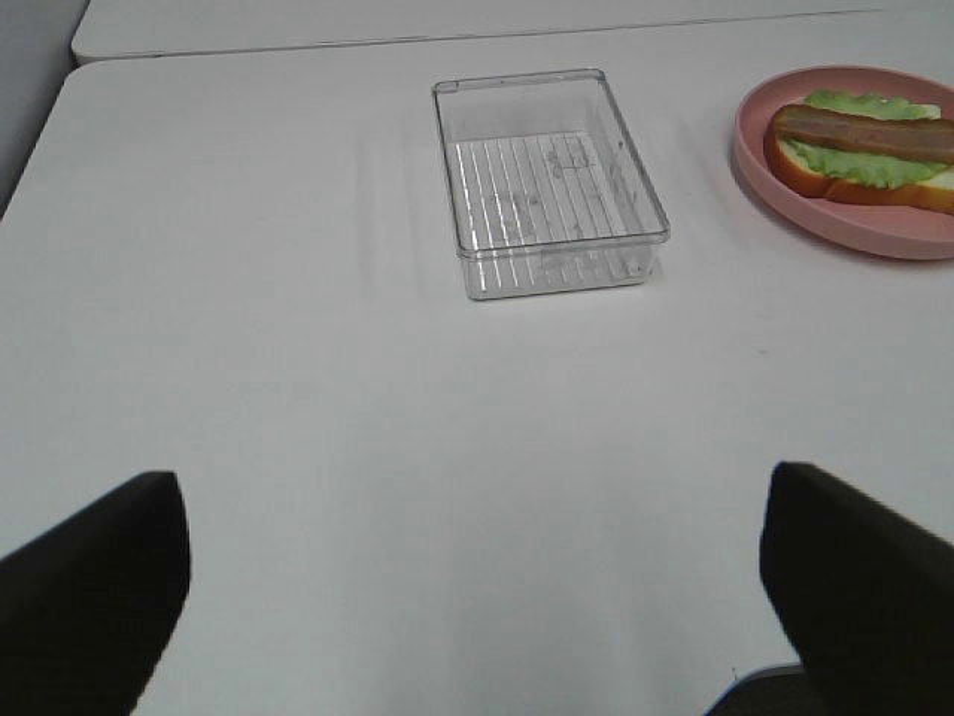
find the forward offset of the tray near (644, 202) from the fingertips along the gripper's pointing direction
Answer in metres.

approx. 0.39 metres

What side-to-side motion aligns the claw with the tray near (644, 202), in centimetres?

12 centimetres right

